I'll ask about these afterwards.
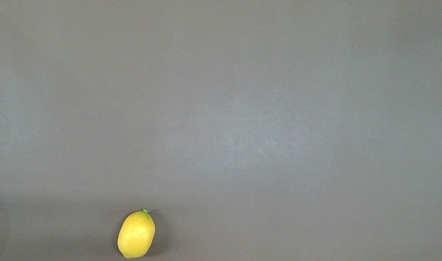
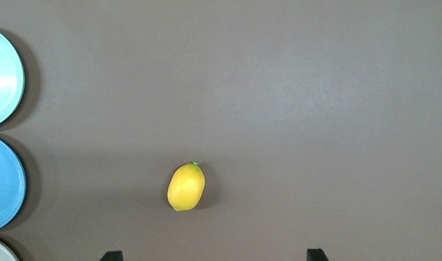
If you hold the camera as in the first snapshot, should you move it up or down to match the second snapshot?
down
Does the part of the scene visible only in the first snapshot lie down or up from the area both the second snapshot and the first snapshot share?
up
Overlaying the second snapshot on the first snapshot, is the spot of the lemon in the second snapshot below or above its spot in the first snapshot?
above
